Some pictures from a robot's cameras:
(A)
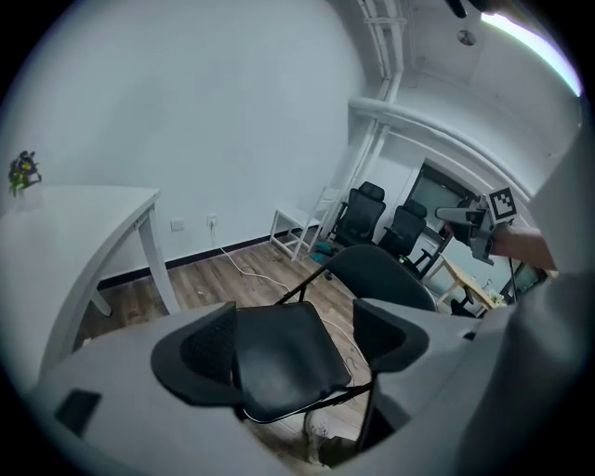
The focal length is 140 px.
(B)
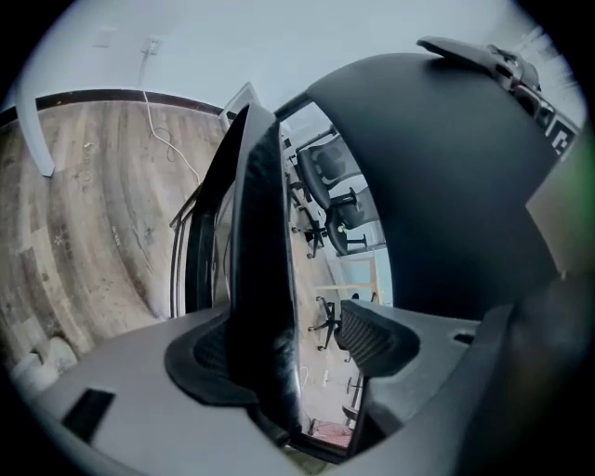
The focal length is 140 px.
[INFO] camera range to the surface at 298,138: 1.73 m
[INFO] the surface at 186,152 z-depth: 0.66 m
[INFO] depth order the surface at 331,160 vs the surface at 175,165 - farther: the surface at 331,160
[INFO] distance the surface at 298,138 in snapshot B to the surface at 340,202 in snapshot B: 1.19 m
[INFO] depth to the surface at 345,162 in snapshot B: 1.35 m
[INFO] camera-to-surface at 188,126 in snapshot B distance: 0.66 m
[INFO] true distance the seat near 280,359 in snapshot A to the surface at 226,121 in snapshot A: 1.19 m
